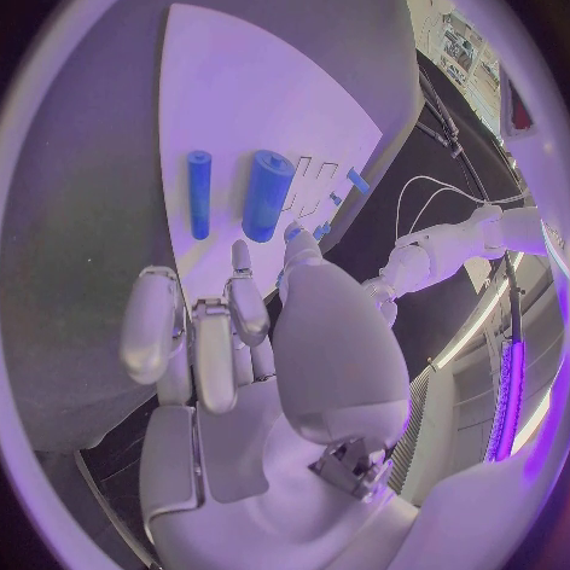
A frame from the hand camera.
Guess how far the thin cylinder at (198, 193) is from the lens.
roughly 0.082 m
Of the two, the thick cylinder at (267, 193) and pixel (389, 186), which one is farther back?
pixel (389, 186)
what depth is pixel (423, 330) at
roughly 0.865 m
